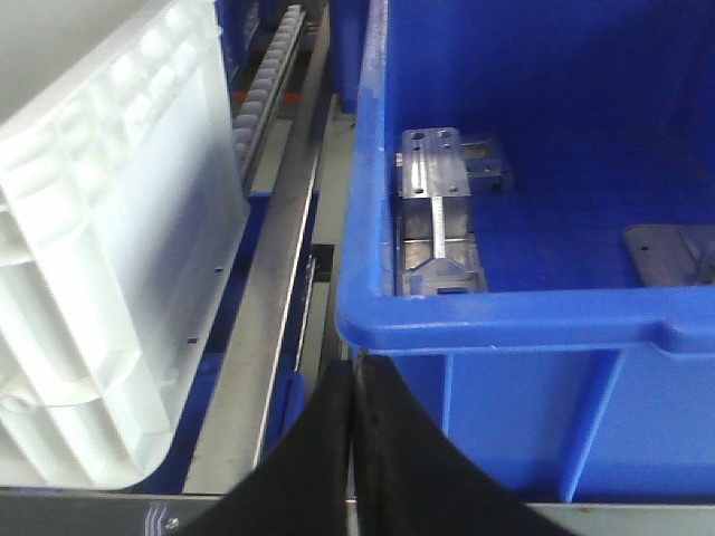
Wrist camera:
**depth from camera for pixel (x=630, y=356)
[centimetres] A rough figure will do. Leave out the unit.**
22

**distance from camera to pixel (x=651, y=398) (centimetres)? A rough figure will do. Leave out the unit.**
25

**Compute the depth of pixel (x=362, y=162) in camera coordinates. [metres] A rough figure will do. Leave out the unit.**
0.30

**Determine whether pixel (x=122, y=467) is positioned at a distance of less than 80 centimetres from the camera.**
yes

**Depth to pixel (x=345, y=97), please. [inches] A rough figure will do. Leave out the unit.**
27

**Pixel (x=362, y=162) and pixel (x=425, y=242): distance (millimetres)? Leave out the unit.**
207

